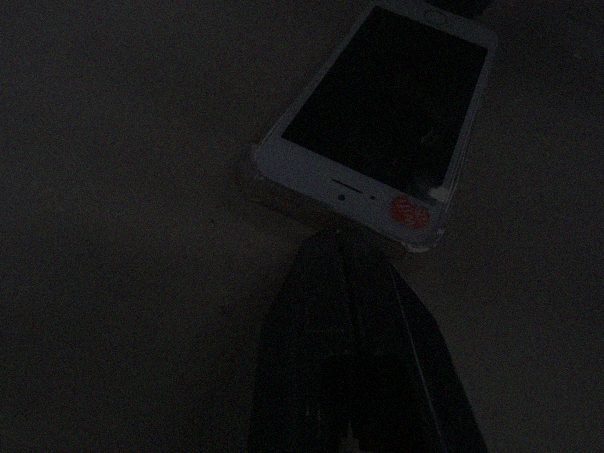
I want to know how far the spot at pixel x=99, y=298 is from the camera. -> 0.090 metres
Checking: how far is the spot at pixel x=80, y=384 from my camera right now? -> 0.080 metres
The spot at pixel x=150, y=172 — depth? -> 0.110 metres
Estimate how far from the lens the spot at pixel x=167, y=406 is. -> 0.080 metres
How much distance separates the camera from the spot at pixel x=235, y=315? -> 0.093 metres
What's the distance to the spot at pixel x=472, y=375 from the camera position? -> 0.092 metres
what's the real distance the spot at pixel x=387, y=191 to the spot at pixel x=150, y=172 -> 0.070 metres
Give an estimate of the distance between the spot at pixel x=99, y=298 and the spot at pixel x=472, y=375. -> 0.094 metres
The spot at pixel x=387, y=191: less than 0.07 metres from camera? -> no
